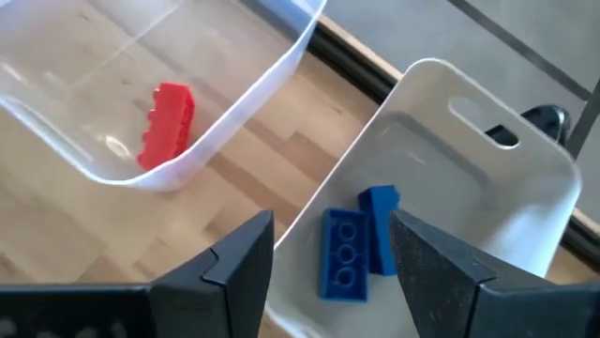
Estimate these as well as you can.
Give an estimate of the overall length of the blue block @ (x=344, y=257).
Answer:
6.4 cm
the blue block @ (x=344, y=257) broader than 1.6 cm
Answer:
yes
